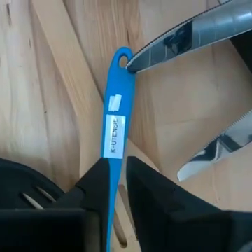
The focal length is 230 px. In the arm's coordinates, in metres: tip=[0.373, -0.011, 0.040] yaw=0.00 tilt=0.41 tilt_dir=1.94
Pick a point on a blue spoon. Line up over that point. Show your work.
Blue spoon: at (113, 136)
Going straight down, the gripper lands at: (124, 157)
Offset right in the image ≈ -0.005 m
Offset up in the image ≈ 0.015 m
Image right, in the arm's axes = (cos(yaw), sin(yaw)) = (cos(0.00), sin(0.00)) = (1.000, 0.000)
Image up, in the arm's axes = (-sin(yaw), cos(yaw)) = (0.000, 1.000)
Move = offset right * image right + offset up * image up = -0.005 * (1.000, 0.000) + 0.015 * (0.000, 1.000) = (-0.005, 0.015) m
Goal = tip + move = (0.373, -0.011) + (-0.005, 0.015) = (0.368, 0.004) m
Distance to move = sqrt((-0.005)^2 + 0.015^2) = 0.016 m
Lined up to begin with (within 0.02 m)? 0.016 < 0.02, so yes
